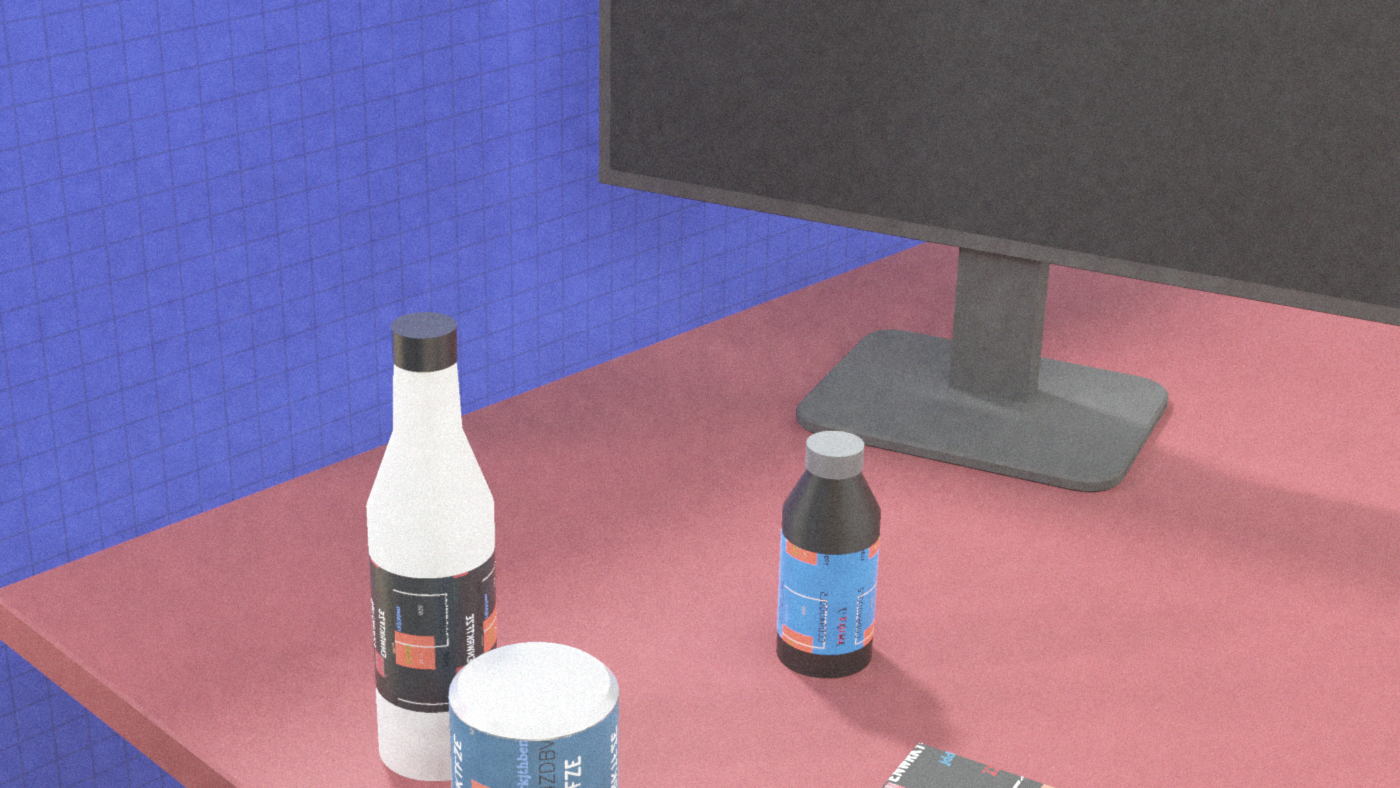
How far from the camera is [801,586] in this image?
113.0 centimetres

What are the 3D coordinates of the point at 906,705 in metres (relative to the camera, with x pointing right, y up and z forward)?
(0.108, -0.163, 1.127)

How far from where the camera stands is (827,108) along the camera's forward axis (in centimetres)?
140.5

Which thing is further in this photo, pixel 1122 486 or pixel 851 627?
pixel 1122 486

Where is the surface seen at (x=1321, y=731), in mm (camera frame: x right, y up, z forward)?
(321, -174, 1114)

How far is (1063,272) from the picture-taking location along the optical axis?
1677mm

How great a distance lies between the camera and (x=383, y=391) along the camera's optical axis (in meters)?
1.508

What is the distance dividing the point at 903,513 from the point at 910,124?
25.5 cm

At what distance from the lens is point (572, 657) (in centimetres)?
95.9

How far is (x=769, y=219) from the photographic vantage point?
1742 millimetres

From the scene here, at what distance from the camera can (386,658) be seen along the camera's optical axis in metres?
1.037

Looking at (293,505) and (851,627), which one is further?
(293,505)

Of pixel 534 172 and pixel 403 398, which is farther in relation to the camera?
pixel 534 172

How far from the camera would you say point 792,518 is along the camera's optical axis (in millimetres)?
1121

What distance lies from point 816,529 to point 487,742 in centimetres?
26.0

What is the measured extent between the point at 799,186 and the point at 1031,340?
0.604ft

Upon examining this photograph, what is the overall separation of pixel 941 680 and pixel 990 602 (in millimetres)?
89

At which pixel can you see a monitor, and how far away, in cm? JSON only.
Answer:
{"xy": [1028, 179], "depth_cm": 136.5}
